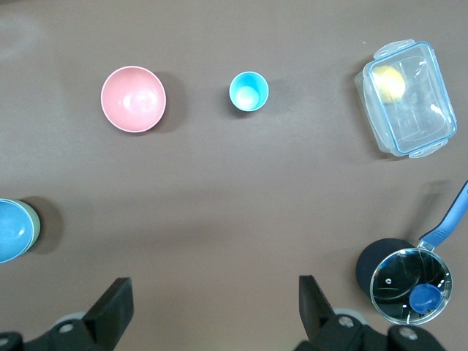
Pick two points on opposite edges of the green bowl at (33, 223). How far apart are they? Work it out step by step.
True size: about 11.7 cm
Opposite edges: (20, 201), (20, 255)
Size in pixels = 255 - 201 = 54 px
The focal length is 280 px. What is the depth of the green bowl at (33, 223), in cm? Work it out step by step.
Depth = focal length * true size / size in pixels = 280 * 11.7 / 54 = 60.7 cm
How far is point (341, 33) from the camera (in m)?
0.61
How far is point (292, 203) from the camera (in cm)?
65.4
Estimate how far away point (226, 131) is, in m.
0.64
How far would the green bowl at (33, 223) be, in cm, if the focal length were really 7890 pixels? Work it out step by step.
Depth = focal length * true size / size in pixels = 7890 * 11.7 / 54 = 1709.5 cm
